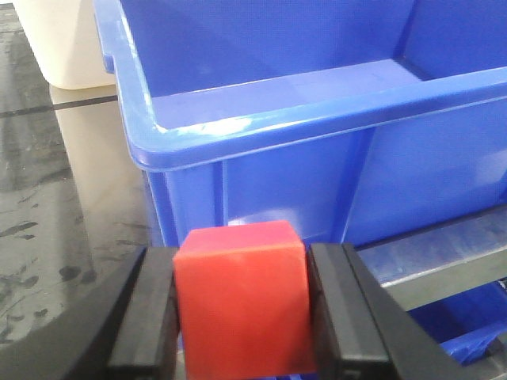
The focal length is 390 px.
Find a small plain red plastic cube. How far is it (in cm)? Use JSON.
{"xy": [242, 279], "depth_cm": 9.9}
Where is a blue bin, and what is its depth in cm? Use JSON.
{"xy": [347, 119], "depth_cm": 22.8}
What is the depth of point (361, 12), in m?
0.57
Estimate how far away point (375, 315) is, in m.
0.08
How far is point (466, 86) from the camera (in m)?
0.25
